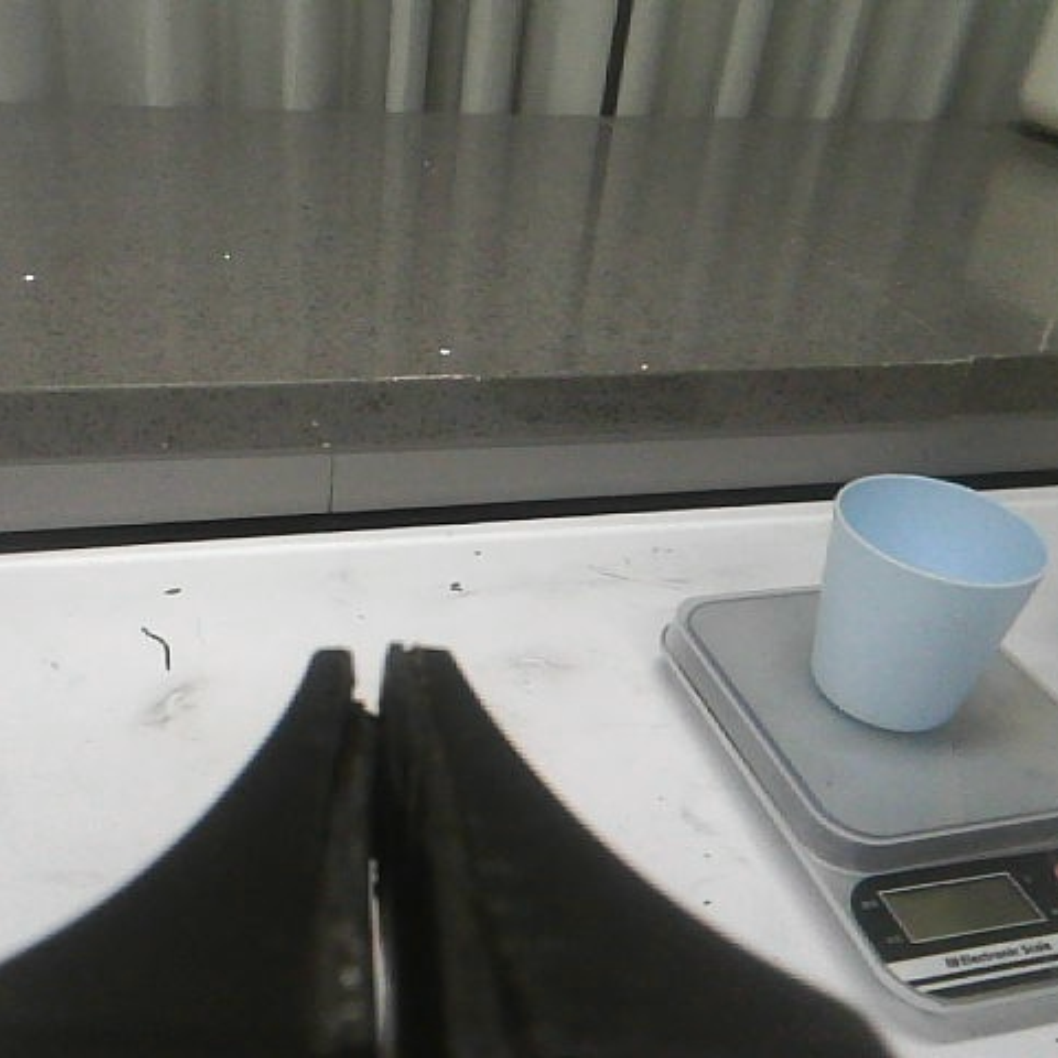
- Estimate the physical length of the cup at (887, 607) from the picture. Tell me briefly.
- 99 mm end to end.
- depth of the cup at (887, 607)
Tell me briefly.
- Roughly 400 mm from the viewpoint.
